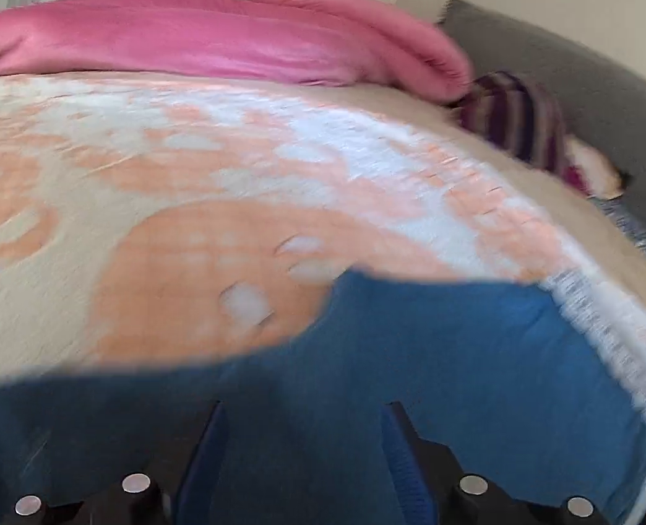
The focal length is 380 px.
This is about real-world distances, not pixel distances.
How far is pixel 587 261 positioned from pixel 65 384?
0.66 metres

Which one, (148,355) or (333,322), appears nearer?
(148,355)

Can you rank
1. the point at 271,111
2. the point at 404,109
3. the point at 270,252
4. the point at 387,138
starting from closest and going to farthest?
the point at 270,252 < the point at 271,111 < the point at 387,138 < the point at 404,109

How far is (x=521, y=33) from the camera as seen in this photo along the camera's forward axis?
4.845 ft

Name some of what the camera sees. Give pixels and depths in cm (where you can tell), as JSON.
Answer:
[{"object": "blue denim pants", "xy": [432, 355], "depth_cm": 21.5}, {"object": "striped pillow", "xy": [519, 120], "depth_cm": 100.6}, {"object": "rolled pink duvet", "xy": [197, 39], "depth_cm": 65.1}, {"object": "white lace hem", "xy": [612, 330]}]

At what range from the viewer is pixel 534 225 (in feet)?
1.65

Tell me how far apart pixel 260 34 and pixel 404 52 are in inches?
24.67

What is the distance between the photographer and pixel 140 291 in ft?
0.66

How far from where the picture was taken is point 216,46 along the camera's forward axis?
676mm

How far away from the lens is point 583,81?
122.2cm

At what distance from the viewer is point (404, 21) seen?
1.08m

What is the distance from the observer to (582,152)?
1.09m

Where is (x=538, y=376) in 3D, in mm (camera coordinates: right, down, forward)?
(158, 77, 235)

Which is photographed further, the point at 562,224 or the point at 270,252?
the point at 562,224

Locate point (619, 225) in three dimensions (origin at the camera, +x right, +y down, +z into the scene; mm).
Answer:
(963, -163, 957)

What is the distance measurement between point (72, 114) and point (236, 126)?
21.4cm

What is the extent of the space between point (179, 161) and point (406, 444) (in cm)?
32.7

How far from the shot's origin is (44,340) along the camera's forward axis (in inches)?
6.01
